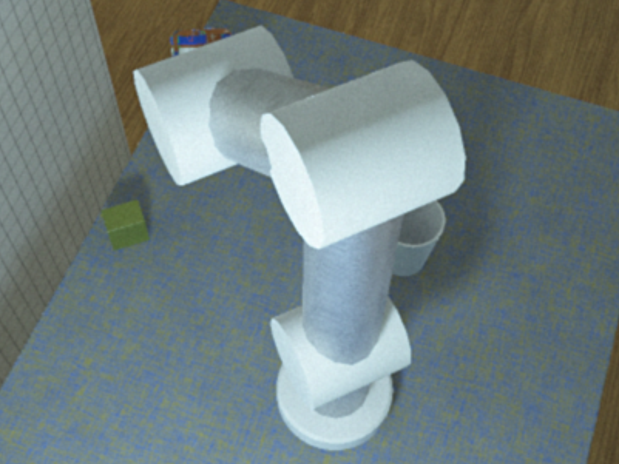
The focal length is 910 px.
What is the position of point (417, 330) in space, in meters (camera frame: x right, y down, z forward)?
(0.140, 0.128, 1.184)

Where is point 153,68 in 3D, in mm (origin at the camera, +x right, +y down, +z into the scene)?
(-131, -138, 769)

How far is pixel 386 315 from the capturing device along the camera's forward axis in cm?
95.3

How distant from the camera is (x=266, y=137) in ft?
2.277

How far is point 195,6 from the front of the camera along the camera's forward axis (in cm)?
232.4

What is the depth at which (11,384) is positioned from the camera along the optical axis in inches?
44.72

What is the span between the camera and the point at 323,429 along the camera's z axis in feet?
3.538

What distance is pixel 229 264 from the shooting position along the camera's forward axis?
1228 mm

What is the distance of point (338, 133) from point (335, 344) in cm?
31.9

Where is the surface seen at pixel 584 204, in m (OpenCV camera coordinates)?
(0.386, -0.039, 1.286)

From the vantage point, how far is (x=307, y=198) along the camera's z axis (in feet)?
2.126

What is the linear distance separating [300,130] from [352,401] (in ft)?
1.619

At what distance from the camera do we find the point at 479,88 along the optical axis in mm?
1388

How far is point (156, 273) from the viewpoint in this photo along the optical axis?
47.99 inches

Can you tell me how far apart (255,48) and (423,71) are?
174 millimetres

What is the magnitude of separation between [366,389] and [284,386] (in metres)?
0.109

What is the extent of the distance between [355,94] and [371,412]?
53.9 cm
